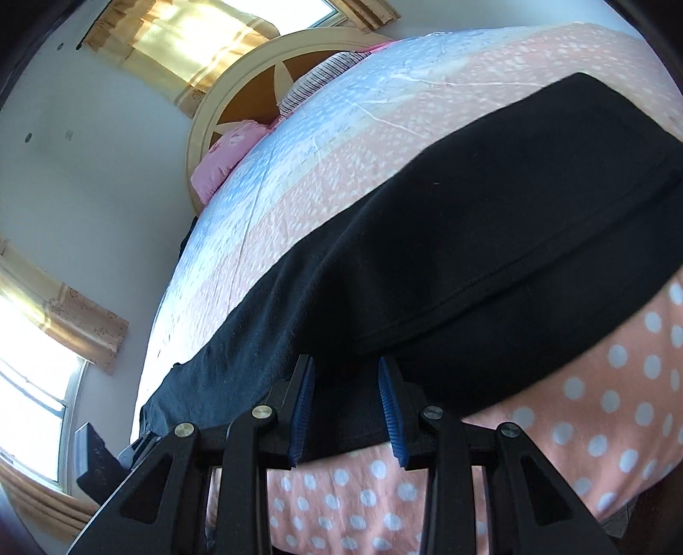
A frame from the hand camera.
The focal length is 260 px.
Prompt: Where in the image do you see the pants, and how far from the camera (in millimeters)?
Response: [491, 222], 108 millimetres

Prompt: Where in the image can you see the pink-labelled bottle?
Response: I can't tell, because I don't see any pink-labelled bottle.

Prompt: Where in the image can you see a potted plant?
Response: I can't answer that: there isn't a potted plant in the photo.

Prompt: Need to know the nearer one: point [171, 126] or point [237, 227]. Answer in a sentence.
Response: Of the two, point [171, 126] and point [237, 227], the one nearest the camera is point [237, 227].

